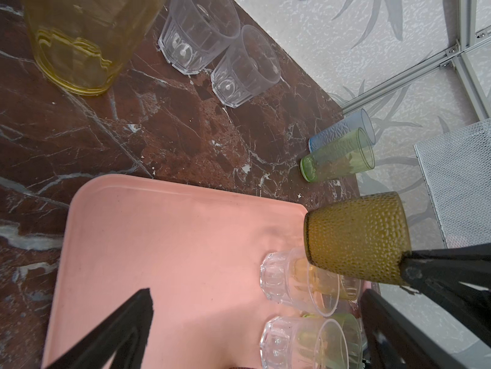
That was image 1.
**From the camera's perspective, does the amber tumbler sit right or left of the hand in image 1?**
right

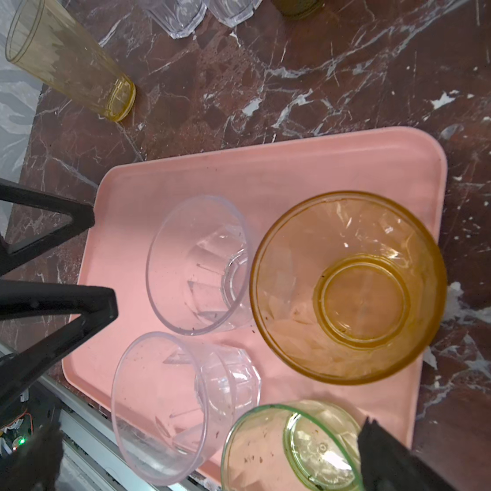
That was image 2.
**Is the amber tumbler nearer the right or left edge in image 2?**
left

